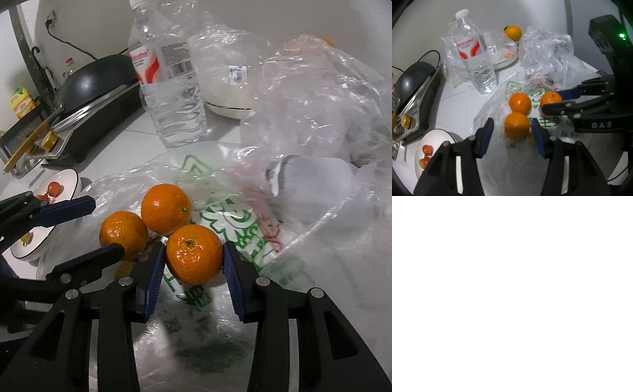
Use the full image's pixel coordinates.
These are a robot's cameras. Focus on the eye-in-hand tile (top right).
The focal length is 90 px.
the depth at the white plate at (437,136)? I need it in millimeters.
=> 142 mm.
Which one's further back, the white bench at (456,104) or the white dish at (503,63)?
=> The white dish.
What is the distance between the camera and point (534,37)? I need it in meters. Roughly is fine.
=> 0.18 m.
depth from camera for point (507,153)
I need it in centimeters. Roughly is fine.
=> 13 cm.
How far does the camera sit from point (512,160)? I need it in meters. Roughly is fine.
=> 0.12 m.
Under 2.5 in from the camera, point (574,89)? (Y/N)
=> N.
